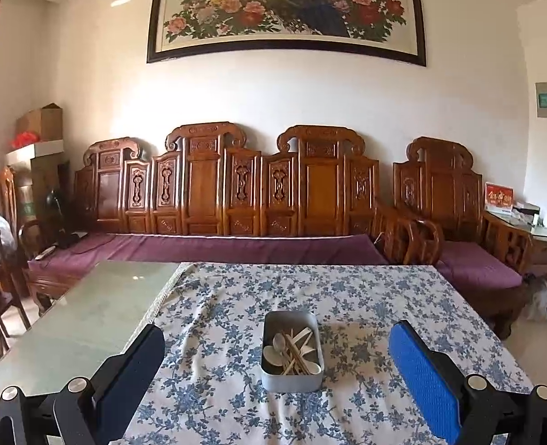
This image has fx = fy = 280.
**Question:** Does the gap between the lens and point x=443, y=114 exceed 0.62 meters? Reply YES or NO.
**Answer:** YES.

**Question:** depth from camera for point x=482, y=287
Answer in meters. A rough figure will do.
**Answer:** 1.04 meters.

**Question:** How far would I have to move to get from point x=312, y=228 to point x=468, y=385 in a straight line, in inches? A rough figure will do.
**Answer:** 62 inches.

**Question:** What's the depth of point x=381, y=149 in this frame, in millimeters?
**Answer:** 1619 millimeters.

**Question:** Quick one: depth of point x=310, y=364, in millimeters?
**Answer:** 526 millimeters.

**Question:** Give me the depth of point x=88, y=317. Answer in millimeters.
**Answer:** 659 millimeters.

